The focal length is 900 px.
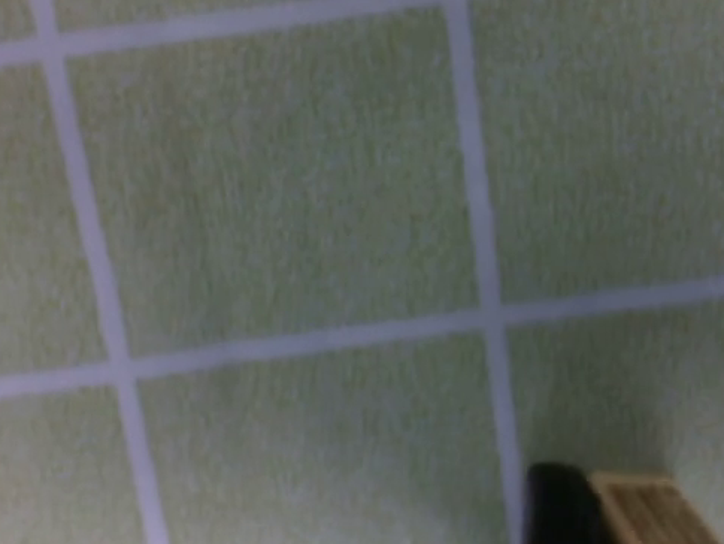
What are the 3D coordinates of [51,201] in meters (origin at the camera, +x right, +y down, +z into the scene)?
(-0.036, -0.008, 0.108)

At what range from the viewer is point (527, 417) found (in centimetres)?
11.2

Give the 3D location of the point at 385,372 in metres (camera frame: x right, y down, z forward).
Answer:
(0.003, 0.012, 0.111)

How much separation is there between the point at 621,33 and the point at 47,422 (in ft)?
0.270

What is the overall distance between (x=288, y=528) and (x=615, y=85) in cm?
6.7

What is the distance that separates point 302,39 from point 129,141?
0.90 inches

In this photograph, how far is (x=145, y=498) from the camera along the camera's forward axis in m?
0.114

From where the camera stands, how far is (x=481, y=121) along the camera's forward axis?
105 millimetres

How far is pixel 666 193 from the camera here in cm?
10.6

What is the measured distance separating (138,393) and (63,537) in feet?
0.071

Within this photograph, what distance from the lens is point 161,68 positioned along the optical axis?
0.105 meters

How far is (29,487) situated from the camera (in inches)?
4.51

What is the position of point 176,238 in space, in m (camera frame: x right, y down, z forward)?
(-0.022, -0.004, 0.108)

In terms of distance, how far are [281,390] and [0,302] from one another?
1.36 inches

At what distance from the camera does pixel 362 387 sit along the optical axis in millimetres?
111

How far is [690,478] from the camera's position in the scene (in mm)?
113

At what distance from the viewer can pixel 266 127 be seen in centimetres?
10.6
